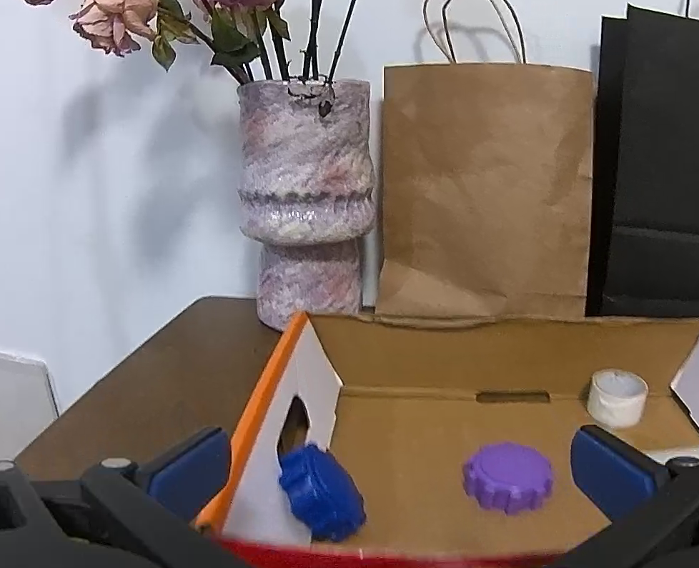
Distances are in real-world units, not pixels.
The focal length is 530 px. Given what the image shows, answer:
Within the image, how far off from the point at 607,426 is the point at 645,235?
179mm

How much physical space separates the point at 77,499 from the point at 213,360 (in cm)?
39.7

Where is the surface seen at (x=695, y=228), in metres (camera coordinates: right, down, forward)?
(0.307, -0.052, 0.404)

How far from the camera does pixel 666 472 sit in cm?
8.9

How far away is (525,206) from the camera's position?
1.542 ft

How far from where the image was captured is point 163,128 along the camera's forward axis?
2.001 ft

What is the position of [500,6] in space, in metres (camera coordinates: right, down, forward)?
(0.149, -0.288, 0.482)

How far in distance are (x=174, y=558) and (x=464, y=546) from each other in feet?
0.76

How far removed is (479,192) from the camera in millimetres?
484

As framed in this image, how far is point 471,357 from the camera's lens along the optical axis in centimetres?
39.2

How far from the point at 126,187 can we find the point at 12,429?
0.57m

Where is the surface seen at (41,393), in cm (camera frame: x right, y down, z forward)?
(-53.6, 18.2, 79.8)

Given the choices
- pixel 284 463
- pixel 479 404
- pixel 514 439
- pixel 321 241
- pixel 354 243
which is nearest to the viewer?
pixel 284 463

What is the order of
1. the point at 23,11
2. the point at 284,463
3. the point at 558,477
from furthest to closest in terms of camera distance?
1. the point at 23,11
2. the point at 558,477
3. the point at 284,463

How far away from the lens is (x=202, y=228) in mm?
639

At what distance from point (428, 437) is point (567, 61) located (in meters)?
0.40

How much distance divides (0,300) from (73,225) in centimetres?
24.5

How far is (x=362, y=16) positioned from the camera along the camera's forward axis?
1.700ft

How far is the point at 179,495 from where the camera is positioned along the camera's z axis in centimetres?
11.0

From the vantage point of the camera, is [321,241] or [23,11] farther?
[23,11]

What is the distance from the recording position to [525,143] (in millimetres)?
462

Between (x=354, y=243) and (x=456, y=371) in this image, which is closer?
(x=456, y=371)

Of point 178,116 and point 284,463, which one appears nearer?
point 284,463
